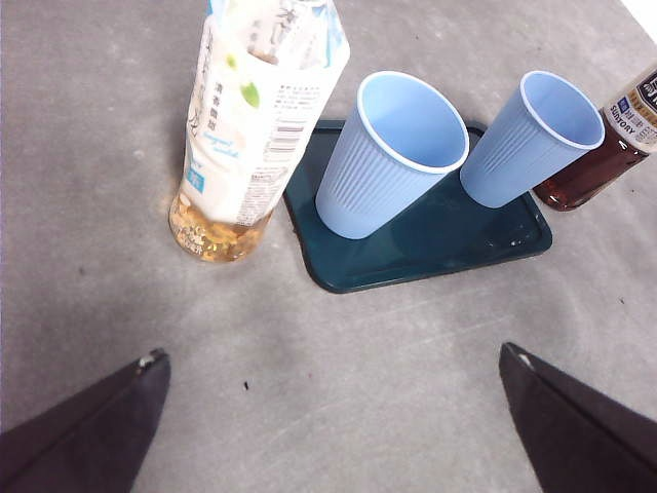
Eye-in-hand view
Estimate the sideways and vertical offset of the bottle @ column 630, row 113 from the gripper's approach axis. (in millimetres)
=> 268mm to the right / 36mm up
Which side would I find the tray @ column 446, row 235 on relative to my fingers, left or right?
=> right
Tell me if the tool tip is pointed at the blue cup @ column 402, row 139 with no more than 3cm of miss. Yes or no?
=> no
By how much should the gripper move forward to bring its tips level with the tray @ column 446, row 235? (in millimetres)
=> 307mm
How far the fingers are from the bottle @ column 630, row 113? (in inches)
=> 17.0in
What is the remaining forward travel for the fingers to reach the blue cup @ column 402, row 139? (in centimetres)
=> 26.9cm
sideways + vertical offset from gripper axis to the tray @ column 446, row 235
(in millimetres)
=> 102mm to the right / 72mm down
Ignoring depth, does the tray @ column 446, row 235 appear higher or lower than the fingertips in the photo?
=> higher
